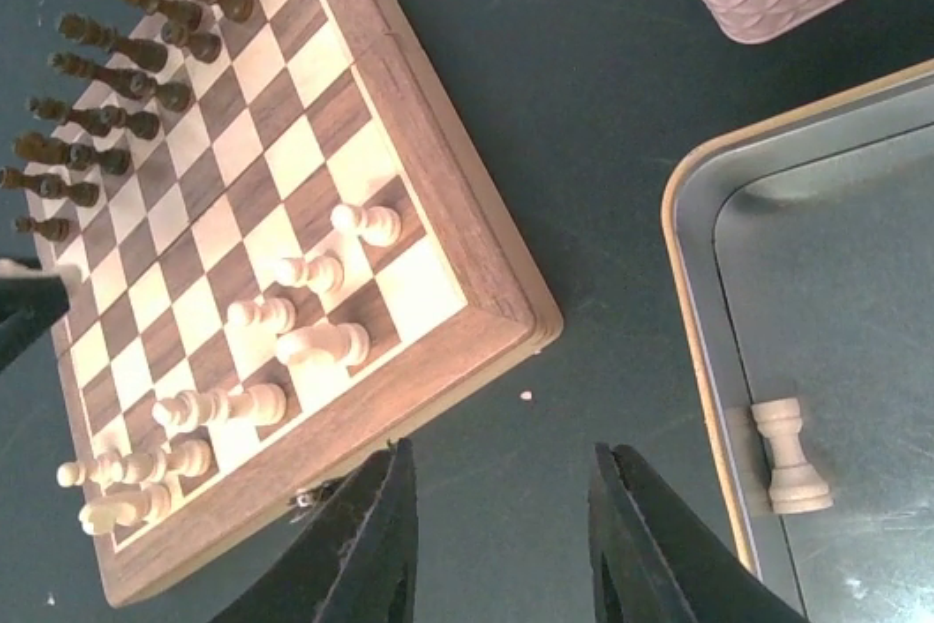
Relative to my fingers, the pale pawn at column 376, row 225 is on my left.
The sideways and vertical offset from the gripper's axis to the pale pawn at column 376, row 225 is 5 cm to the left and 4 cm down.
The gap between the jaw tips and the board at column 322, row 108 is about 24 cm.
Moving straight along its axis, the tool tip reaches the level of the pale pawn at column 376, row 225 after 17 cm.
